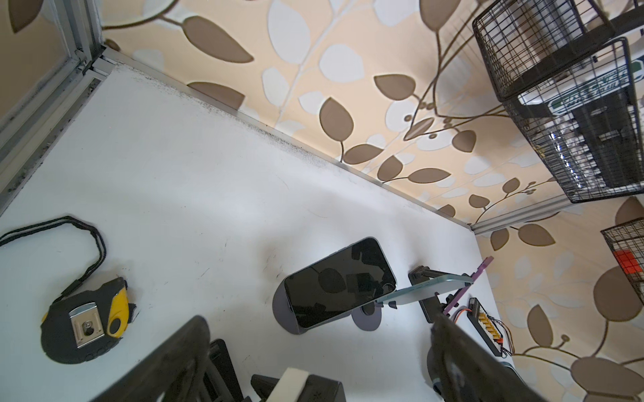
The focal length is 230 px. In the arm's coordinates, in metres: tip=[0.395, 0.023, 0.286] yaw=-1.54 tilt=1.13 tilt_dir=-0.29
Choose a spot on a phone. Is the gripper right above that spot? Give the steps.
Phone: at (350, 278)
Spot straight below the gripper: (201, 346)
Gap right in the image ≈ 0.141 m
Gap up in the image ≈ 0.071 m
Image right, in the arm's axes = (cos(yaw), sin(yaw)) = (cos(-1.54), sin(-1.54)) = (0.031, -1.000)
Image up, in the arm's axes = (-sin(yaw), cos(yaw)) = (1.000, 0.031)
Move = gap right × image right + gap up × image up = 0.141 × (0.031, -1.000) + 0.071 × (1.000, 0.031) = (0.075, -0.139) m
Goal = tip + move = (0.395, 0.023) + (0.075, -0.139) = (0.470, -0.116) m
Distance to move = √(0.075² + (-0.139)²) = 0.158 m
Lined up (within 0.02 m)? 0.158 ≥ 0.02, so no
